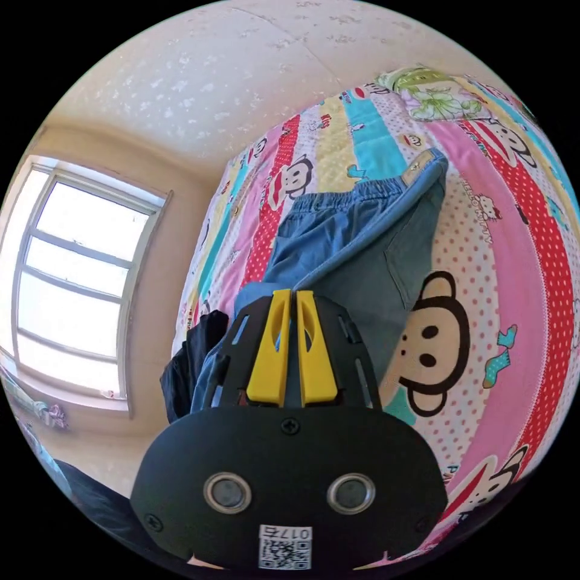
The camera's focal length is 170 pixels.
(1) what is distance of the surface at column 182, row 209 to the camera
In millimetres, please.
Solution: 1264 millimetres.
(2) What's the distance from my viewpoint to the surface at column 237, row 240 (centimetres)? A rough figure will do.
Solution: 63 centimetres.
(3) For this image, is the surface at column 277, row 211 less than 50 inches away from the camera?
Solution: Yes.
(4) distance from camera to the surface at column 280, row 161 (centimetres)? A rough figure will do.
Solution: 61 centimetres.
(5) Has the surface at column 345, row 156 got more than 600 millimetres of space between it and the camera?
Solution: No.
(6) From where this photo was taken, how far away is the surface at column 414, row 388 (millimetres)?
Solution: 205 millimetres.
